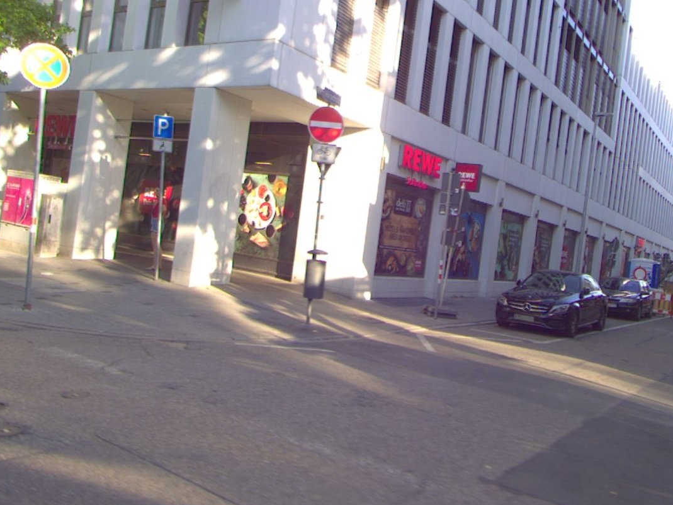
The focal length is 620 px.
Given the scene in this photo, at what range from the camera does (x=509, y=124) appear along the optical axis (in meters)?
20.5

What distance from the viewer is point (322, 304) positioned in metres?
13.0

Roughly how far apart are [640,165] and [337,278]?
103ft

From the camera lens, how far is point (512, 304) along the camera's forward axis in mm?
13798

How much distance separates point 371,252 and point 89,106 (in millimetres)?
7253

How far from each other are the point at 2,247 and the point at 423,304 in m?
10.2

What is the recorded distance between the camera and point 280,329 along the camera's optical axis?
9.75 meters

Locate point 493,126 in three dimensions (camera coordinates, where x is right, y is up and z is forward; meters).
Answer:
(5.03, 3.87, 19.45)

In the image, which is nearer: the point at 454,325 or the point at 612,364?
the point at 612,364

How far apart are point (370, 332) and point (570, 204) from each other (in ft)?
62.8

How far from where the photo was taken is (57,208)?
48.0 feet

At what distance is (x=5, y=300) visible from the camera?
945cm

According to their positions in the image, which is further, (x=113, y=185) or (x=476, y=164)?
(x=476, y=164)

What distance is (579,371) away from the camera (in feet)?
29.9

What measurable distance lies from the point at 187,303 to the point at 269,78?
13.6ft

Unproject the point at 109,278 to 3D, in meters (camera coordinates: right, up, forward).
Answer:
(-4.46, -0.49, 12.76)

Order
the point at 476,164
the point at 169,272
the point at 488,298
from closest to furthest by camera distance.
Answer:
the point at 169,272, the point at 476,164, the point at 488,298

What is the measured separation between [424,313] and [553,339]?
113 inches

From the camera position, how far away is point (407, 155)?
50.5 feet

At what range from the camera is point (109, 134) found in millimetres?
15126

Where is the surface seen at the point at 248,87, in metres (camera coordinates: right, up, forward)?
(-1.63, 2.98, 11.74)

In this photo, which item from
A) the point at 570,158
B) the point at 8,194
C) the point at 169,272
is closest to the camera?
the point at 169,272

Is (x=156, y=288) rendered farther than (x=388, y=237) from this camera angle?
No
